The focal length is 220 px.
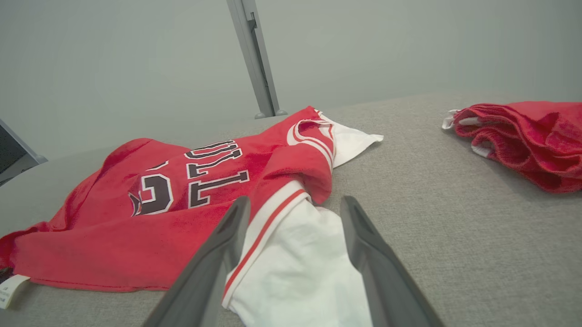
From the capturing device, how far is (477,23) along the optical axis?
53.1 cm

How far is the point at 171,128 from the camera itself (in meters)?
0.78

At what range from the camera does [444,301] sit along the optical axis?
142 mm

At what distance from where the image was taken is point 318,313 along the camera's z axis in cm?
13.6

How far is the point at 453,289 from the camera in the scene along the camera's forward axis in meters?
0.15

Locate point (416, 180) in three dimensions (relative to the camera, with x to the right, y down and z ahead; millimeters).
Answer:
(124, 0, 217)

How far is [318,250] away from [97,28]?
848 millimetres

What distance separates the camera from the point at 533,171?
0.19 m

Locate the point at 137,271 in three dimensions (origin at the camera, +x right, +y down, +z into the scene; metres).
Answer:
(-0.121, 0.072, 0.176)

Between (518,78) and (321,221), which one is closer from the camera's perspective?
(321,221)

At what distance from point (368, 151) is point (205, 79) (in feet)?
1.97

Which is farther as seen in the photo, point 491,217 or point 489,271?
point 491,217

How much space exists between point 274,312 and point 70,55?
3.079 feet

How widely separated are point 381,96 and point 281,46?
1.064 feet

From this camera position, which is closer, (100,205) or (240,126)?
(100,205)

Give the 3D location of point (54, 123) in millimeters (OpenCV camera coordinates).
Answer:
(-869, -215, 793)

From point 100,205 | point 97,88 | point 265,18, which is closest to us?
point 100,205

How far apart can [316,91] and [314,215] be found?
0.59 m

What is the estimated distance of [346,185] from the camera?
0.23 metres

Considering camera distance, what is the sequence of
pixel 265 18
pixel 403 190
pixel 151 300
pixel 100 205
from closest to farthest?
pixel 151 300, pixel 403 190, pixel 100 205, pixel 265 18

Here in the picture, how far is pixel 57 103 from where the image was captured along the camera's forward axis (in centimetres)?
74.1

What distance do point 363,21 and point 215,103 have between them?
1.581 feet

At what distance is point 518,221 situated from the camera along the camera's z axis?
0.17 meters
